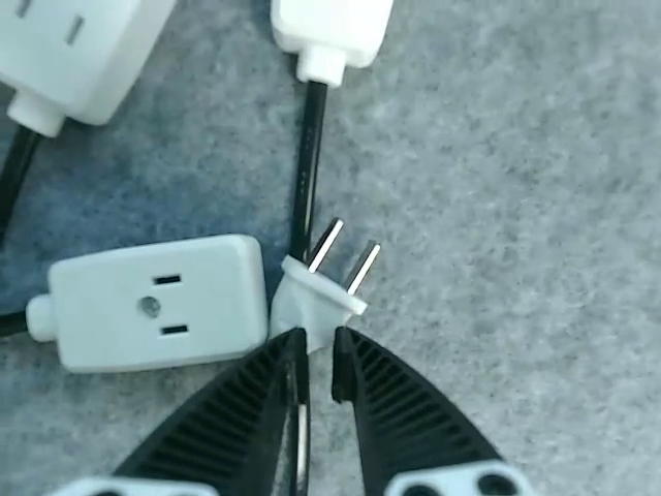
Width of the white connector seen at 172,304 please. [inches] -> approx. 1.4 in
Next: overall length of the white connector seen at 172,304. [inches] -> approx. 2.7 in
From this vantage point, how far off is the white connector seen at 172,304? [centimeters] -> approx. 13.6 cm
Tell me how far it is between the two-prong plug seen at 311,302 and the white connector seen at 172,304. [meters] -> approx. 0.040 m
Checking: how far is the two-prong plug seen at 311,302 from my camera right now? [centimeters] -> approx. 13.7 cm
